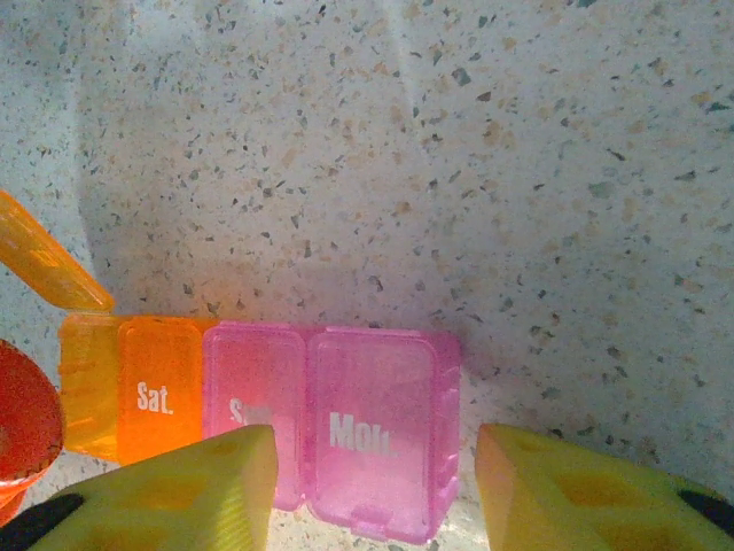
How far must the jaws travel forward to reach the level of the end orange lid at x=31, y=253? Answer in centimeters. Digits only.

3.2

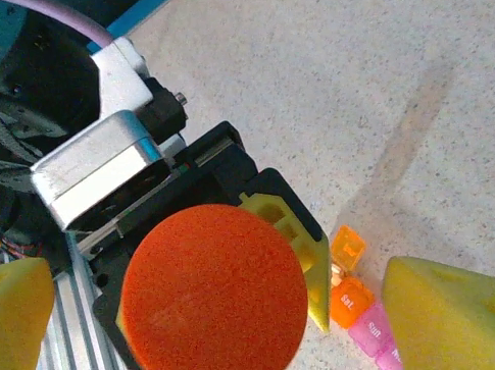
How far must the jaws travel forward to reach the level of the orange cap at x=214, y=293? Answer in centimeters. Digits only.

0.5

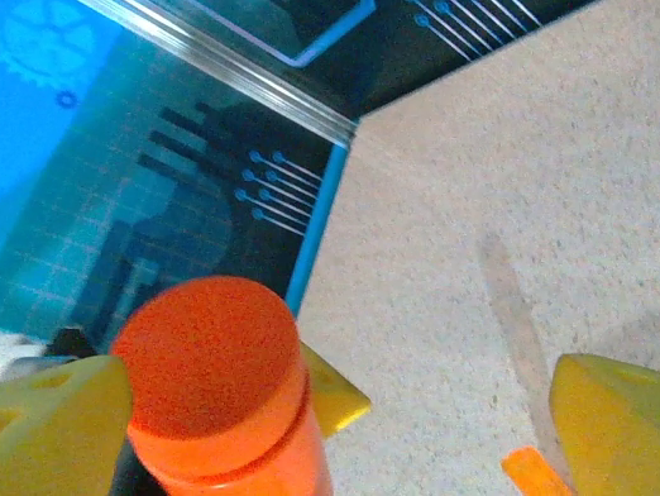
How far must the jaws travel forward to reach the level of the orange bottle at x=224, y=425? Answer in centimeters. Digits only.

1.1

